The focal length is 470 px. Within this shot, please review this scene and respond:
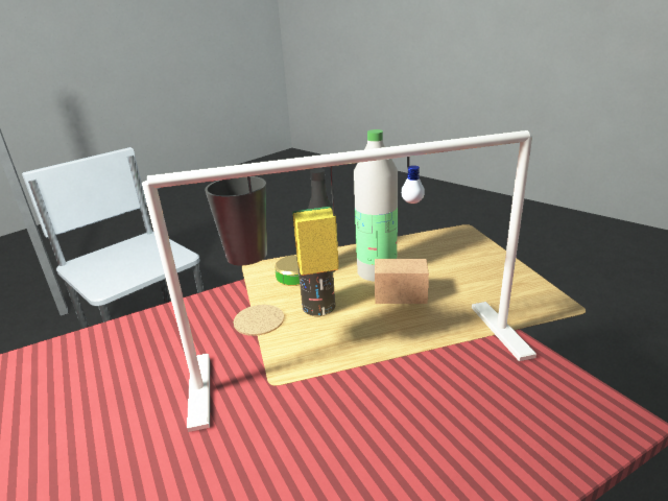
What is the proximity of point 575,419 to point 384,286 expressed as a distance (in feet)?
1.274

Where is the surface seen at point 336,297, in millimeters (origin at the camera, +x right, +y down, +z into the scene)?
(5, 97, 968)

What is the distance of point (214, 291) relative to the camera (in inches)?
40.05

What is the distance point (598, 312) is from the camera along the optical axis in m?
2.198

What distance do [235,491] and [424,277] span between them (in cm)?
49.7

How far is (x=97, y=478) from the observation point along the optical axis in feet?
2.022

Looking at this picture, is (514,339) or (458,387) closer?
(458,387)

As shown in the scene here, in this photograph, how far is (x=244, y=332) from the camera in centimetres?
87.3

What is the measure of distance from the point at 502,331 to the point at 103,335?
735 millimetres

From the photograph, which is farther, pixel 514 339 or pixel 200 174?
pixel 514 339

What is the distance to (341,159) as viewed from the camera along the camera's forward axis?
62.5 cm

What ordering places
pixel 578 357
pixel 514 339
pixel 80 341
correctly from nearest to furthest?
pixel 514 339, pixel 80 341, pixel 578 357

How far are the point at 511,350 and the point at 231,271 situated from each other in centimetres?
214.2

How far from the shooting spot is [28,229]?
2.193 m

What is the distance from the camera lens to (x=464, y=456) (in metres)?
0.617

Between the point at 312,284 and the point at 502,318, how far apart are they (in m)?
0.340

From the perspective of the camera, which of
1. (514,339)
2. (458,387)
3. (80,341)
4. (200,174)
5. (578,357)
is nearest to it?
(200,174)

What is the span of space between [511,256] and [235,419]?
1.633 ft

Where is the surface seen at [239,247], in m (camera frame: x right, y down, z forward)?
(-0.132, -0.004, 0.661)

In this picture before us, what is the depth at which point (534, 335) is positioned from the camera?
207.5 cm

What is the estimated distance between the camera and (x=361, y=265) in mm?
1019

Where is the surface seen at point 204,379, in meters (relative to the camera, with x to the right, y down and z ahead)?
(-0.208, 0.206, 0.755)
